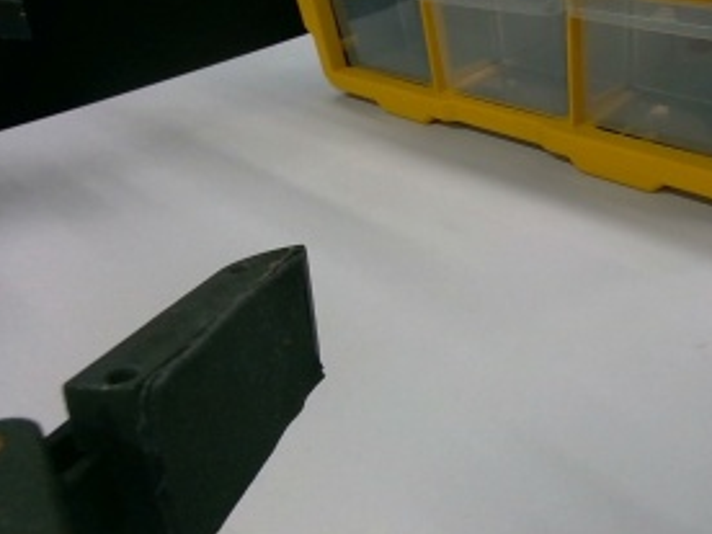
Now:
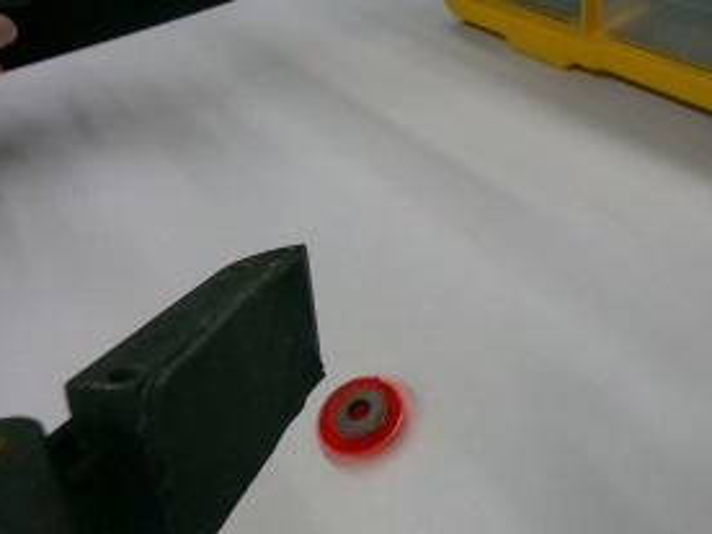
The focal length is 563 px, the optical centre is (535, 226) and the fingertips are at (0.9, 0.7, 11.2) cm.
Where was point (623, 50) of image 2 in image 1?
[466, 103]
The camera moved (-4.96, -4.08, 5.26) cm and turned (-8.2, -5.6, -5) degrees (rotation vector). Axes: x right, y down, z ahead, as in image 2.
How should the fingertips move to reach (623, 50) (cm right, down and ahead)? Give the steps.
In image 1: (466, 103)
Lens distortion: small
Corrected for the turn = (466, 103) rotated by (8.2, 5.6, 5) degrees = (535, 13)
Parallax in x = 535 - 623 = -88 px
Pixels from centre = 535 - 535 = 0 px
Depth = (focal length * move right - pixels from centre * move ahead) / parallax = (563 * (-4.96) - 0 * 5.26) / (-88) = (-2792.48 - 0) / (-88) = -2792.48 / (-88) = 31.7 cm
Right of the camera = (x - centre x) * depth / focal length = (623 - 535) * 31.7 / 563 = 5.0 cm
Down from the camera = (y - centre y) * depth / focal length = (50 - 226) * 31.7 / 563 = -9.9 cm
From the fingertips = (right, down, depth) - fingertips = (5.0, -9.9, 31.7) - (0.9, 0.7, 11.2) = (4.1, -10.6, 20.5) cm
Would the fingertips close on that exact spot? no
